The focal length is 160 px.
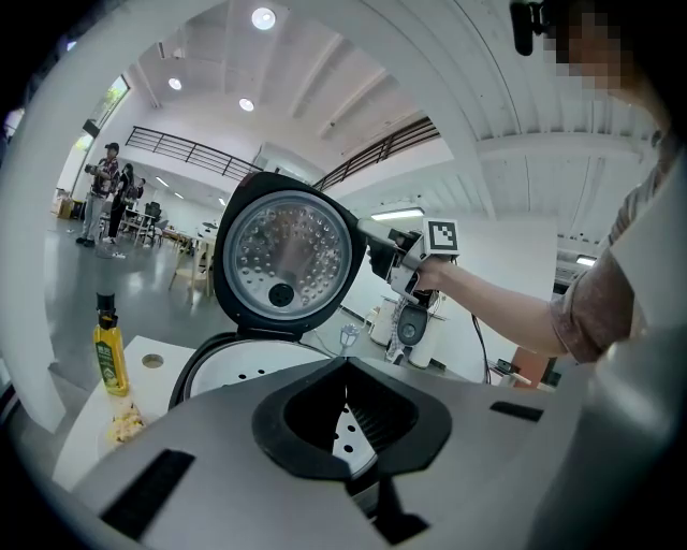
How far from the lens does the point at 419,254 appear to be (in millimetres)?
252

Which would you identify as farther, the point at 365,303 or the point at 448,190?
the point at 365,303

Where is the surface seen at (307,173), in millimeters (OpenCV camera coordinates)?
(-1574, -4651, 6372)

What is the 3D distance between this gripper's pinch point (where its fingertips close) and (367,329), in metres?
3.200

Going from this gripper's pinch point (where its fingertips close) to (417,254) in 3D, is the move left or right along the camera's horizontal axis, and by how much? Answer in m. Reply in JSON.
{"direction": "right", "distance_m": 0.114}

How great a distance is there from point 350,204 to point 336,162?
446.1 cm

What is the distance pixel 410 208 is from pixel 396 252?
2656 mm

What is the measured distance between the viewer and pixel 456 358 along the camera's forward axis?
6.133 feet

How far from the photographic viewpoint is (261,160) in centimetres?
540.3

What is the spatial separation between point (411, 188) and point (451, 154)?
3.432ft

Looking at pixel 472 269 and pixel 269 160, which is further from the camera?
pixel 269 160

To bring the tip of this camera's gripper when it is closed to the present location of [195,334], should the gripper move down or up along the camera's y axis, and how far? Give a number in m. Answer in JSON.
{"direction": "down", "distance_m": 0.447}

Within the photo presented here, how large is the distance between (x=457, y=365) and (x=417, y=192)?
2.793 metres

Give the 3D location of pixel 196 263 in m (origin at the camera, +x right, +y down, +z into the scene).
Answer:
(-1.907, -0.191, 1.693)

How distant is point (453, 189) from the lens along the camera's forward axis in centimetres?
201.7

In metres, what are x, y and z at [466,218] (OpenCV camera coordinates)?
(2.071, -1.005, 2.252)

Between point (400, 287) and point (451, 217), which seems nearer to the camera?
point (400, 287)

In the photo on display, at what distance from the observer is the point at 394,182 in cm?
217.3

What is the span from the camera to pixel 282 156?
18.431 feet

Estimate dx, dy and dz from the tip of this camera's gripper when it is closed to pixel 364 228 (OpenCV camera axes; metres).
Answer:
(0.031, -0.145, 0.179)

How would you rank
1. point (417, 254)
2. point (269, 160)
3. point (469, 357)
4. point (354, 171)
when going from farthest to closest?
point (269, 160), point (354, 171), point (469, 357), point (417, 254)

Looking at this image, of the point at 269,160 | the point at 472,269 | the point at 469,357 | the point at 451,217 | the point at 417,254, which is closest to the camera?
the point at 417,254

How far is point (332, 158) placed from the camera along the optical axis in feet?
20.292

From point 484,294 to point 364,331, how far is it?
2922mm

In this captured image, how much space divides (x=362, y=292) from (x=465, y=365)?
2.529m

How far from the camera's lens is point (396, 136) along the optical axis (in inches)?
98.69

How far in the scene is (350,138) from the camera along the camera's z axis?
17.601 feet
